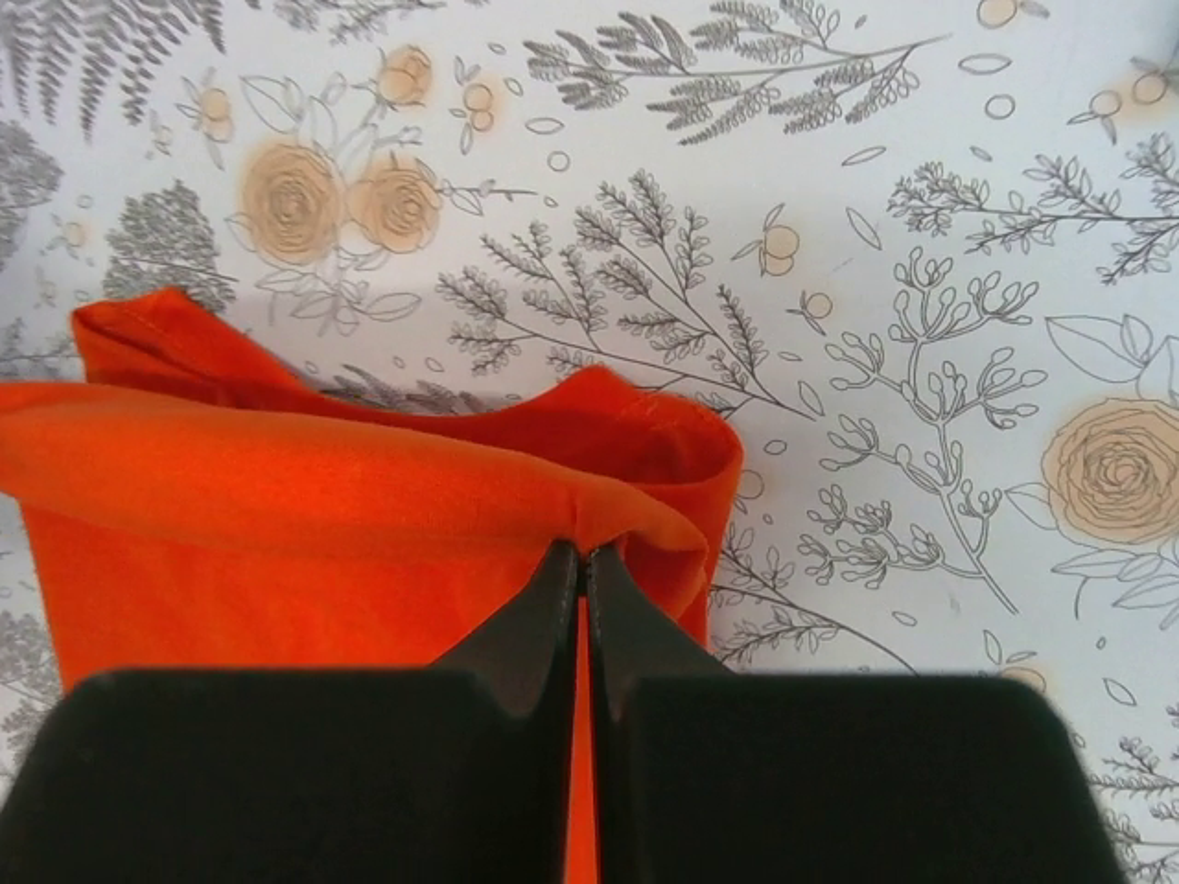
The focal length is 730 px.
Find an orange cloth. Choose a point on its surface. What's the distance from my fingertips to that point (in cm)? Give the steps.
Where the fingertips would meet: at (583, 543), depth ≈ 14.9 cm
Orange cloth: at (227, 516), depth ≈ 17.9 cm
Forward = object depth - fingertip depth = 17.9 - 14.9 = 3.0 cm
Right of the fingertips ≈ -8.9 cm
Down from the fingertips ≈ -0.3 cm
Total distance = √(forward² + right² + down²) = √(3.0² + (-8.9)² + (-0.3)²) = 9.4 cm
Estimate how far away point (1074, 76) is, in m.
0.173
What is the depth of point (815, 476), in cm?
20.8
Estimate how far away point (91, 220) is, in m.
0.266
